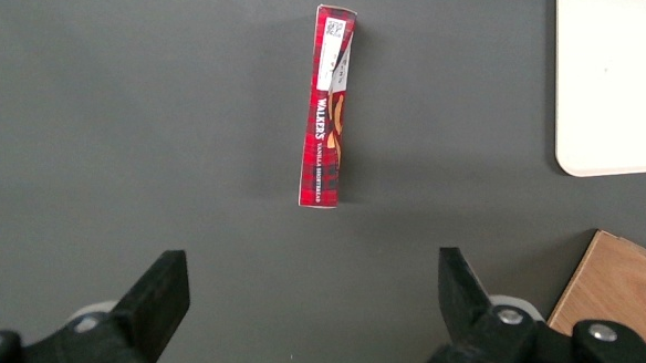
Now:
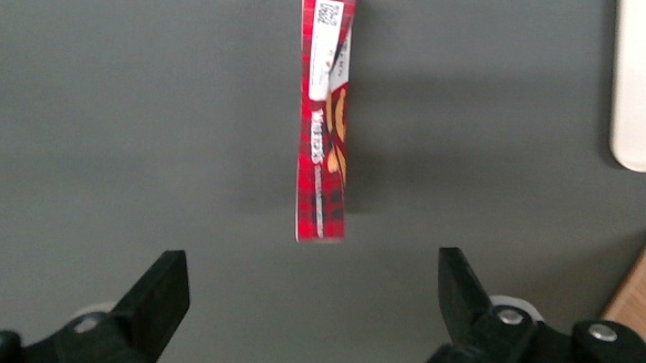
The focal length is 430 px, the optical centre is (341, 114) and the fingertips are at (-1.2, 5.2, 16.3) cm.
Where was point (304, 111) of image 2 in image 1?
[312, 99]
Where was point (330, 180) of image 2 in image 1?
[328, 155]
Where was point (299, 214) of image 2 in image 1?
[302, 182]
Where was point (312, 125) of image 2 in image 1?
[318, 110]
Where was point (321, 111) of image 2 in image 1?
[325, 100]
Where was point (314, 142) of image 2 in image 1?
[318, 123]
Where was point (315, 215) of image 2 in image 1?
[315, 183]
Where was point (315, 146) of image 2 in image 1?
[319, 126]
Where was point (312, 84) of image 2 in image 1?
[320, 78]
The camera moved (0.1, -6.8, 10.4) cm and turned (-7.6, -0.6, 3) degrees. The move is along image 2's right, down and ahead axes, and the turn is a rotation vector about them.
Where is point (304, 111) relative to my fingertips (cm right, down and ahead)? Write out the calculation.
Same point in image 1: (312, 99)
Lens distortion: small
Corrected for the turn = (312, 99) rotated by (7.6, 0.6, -3) degrees = (314, 43)
Shift in y = 43 - 111 = -68 px
Pixels from centre = 43 - 114 = -71 px
Depth = (focal length × move down - pixels from centre × move ahead) / shift = (430 × (-6.8) - (-71) × 10.4) / (-68) = (-2924 - (-738.4)) / (-68) = -2185.6 / (-68) = 32.1 cm
Right of the camera = (x - centre x) × depth / focal length = (304 - 341) × 32.1 / 430 = -2.8 cm
Down from the camera = (y - centre y) × depth / focal length = (111 - 114) × 32.1 / 430 = -0.2 cm
From the fingertips = (right, down, depth) - fingertips = (-2.8, -0.2, 32.1) - (-1.2, 5.2, 16.3) = (-1.6, -5.4, 15.8) cm
Between the fingers? no
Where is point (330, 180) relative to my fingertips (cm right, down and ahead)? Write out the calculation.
Same point in image 1: (328, 155)
Lens distortion: small
Corrected for the turn = (328, 155) rotated by (7.6, 0.6, -3) degrees = (333, 98)
Shift in y = 98 - 180 = -82 px
Pixels from centre = 98 - 114 = -16 px
Depth = (focal length × move down - pixels from centre × move ahead) / shift = (430 × (-6.8) - (-16) × 10.4) / (-82) = (-2924 - (-166.4)) / (-82) = -2757.6 / (-82) = 33.6 cm
Right of the camera = (x - centre x) × depth / focal length = (330 - 341) × 33.6 / 430 = -0.9 cm
Down from the camera = (y - centre y) × depth / focal length = (180 - 114) × 33.6 / 430 = 5.2 cm
From the fingertips = (right, down, depth) - fingertips = (-0.9, 5.2, 33.6) - (-1.2, 5.2, 16.3) = (0.3, 0.0, 17.3) cm
Between the fingers? no
